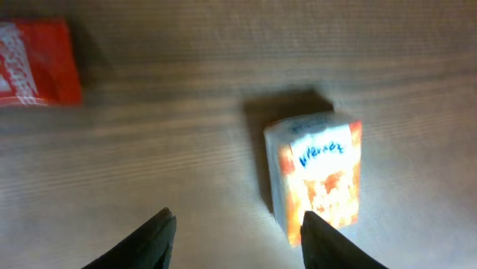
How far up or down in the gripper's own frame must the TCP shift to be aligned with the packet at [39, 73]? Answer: 2.1 in up.
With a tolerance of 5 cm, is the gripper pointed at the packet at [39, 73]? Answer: No
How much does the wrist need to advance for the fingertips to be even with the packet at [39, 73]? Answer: Roughly 1.2 in.
